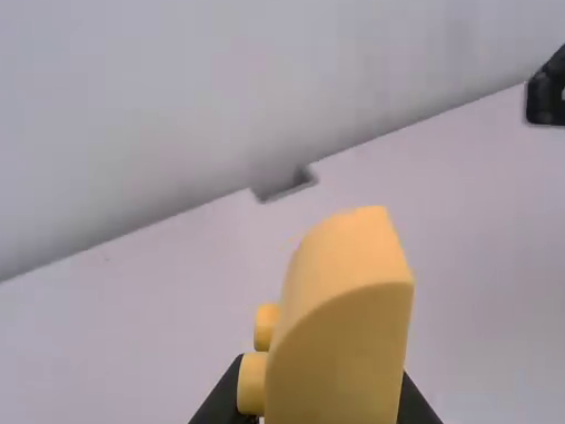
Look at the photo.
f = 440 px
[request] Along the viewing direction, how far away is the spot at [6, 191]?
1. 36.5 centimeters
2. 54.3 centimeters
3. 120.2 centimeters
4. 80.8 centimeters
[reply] 1.
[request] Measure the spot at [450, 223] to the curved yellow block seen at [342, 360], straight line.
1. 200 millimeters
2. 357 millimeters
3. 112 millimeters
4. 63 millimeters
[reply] 2.
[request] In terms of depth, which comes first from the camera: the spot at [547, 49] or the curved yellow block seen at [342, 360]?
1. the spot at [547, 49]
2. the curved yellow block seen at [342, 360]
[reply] 2.
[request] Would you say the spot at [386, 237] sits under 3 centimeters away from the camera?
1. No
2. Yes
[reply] 1.
